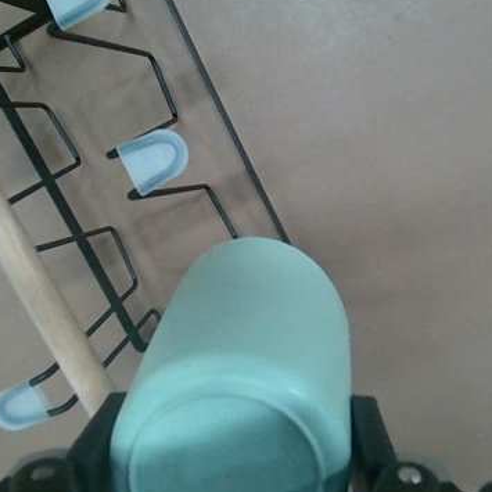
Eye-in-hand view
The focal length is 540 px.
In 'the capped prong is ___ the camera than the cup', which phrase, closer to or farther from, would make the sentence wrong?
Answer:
closer to
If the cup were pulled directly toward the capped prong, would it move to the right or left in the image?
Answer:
left
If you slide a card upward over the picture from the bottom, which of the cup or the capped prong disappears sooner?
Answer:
the cup
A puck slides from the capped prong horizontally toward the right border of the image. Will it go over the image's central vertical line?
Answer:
yes
